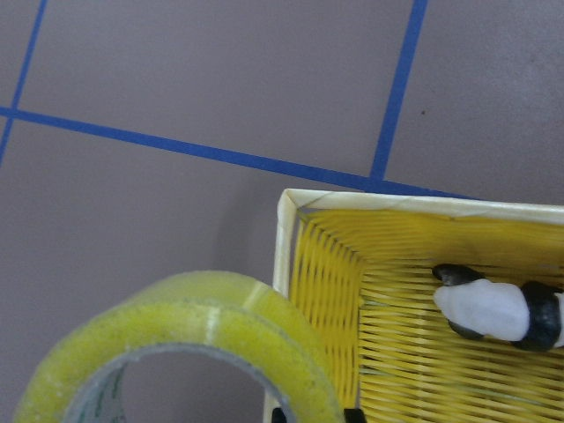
Measured from the camera, the spot at column 174, row 112 is 338 millimeters away.
The spot at column 84, row 210 is at a depth of 355 millimeters.
The spot at column 277, row 103 has a depth from the camera of 310 millimeters.
In the real scene, the spot at column 89, row 196 and the spot at column 277, row 103 are separated by 184 millimeters, point to point.
